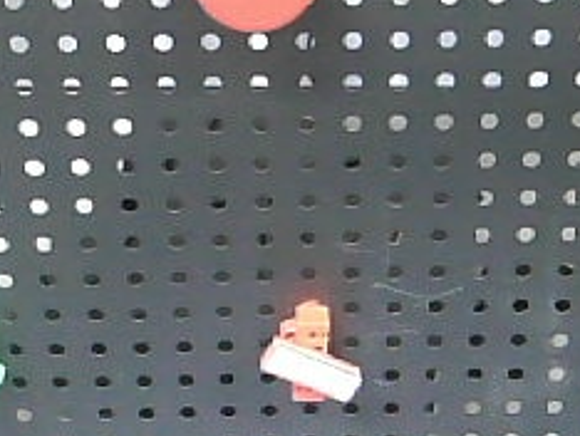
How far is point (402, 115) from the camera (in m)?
0.42
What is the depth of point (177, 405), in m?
0.47
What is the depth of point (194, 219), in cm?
43.5
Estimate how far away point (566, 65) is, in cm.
40.9
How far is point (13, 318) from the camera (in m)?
0.45
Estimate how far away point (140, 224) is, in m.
0.43
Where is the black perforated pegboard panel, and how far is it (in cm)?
(112, 82), 41.0 cm
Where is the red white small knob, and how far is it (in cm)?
(301, 355), 44.6 cm
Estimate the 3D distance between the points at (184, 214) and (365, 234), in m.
0.07
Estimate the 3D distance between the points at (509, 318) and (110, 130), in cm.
16.4
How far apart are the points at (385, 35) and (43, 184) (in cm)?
13.1
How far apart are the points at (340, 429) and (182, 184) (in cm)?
12.5
